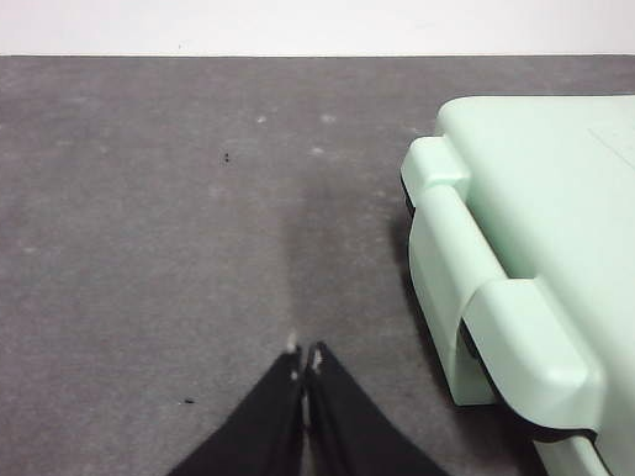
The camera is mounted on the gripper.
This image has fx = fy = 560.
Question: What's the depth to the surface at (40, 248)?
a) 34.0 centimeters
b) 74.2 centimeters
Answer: a

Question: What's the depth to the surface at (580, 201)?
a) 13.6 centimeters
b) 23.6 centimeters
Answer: b

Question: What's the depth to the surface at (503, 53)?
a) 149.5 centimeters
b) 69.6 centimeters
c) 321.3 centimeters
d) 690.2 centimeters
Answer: b

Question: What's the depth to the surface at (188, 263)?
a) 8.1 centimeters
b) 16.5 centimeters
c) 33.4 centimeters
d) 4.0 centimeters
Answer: c

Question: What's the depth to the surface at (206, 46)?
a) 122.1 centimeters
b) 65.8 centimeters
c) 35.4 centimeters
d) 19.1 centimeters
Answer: b

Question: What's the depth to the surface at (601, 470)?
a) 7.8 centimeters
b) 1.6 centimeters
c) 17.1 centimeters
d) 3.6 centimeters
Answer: c

